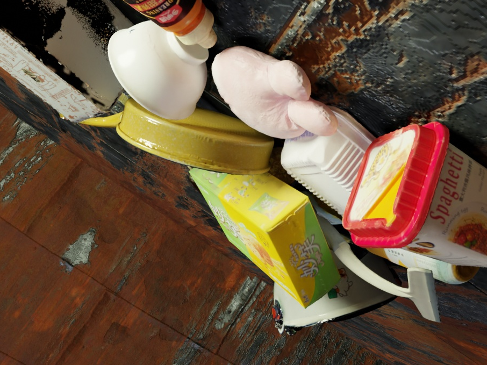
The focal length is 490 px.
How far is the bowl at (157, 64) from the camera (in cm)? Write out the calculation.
Opposite edges: (108, 45), (202, 92)
Actual size ~ 11.5 cm
Apparent size = sqrt((202 - 108)**2 + (92 - 45)**2) = 105 px
Distance from the camera = focal length * actual size / apparent size = 490 * 11.5 / 105 = 53.7 cm
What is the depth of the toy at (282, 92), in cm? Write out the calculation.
Opposite edges: (215, 56), (335, 131)
Actual size ~ 14.4 cm
Apparent size = sqrt((335 - 215)**2 + (131 - 56)**2) = 142 px
Distance from the camera = focal length * actual size / apparent size = 490 * 14.4 / 142 = 49.7 cm
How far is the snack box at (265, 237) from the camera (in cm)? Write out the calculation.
Opposite edges: (193, 168), (328, 292)
Actual size ~ 25.4 cm
Apparent size = sqrt((328 - 193)**2 + (292 - 168)**2) = 183 px
Distance from the camera = focal length * actual size / apparent size = 490 * 25.4 / 183 = 68.0 cm
